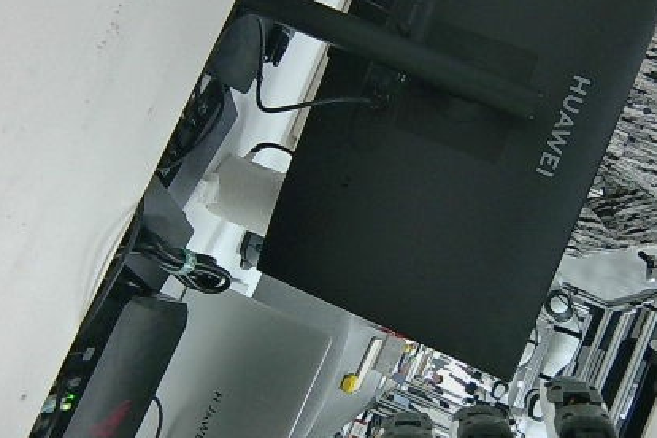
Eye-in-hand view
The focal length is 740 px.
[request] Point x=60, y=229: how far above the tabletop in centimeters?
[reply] 0.0
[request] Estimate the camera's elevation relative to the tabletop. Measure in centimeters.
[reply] 27.9
